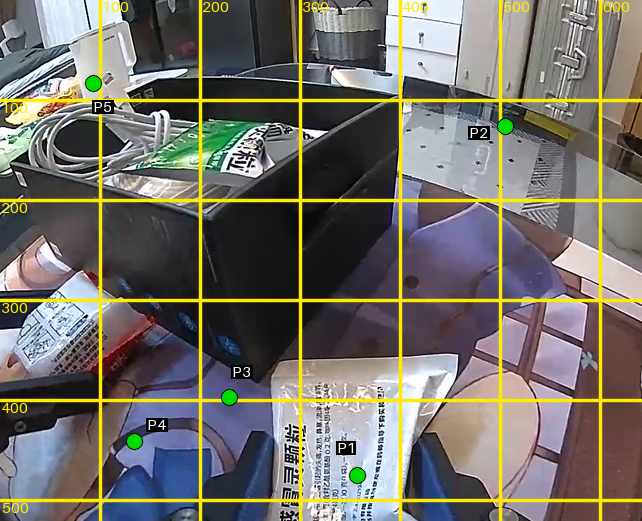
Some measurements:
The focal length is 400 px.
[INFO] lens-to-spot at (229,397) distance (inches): 5
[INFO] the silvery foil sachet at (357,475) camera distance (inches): 4
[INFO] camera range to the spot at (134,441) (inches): 5
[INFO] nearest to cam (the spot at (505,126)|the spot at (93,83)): spot at (505,126)
